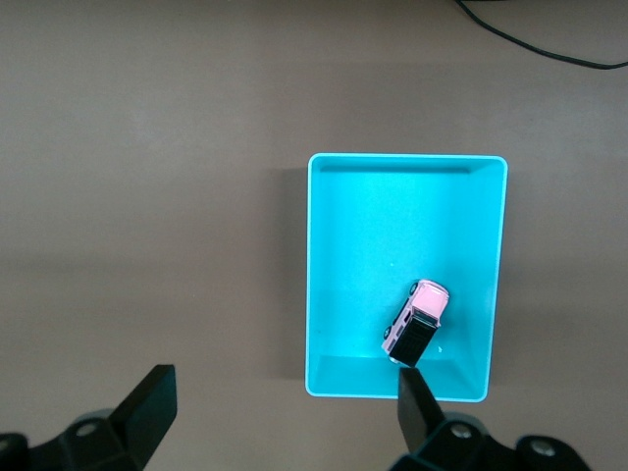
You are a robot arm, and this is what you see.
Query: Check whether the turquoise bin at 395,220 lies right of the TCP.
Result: Yes.
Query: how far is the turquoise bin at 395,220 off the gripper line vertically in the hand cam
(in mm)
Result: up: 37
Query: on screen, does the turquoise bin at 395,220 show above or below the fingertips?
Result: Above.
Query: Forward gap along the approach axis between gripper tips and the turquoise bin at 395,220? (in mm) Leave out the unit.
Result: 410
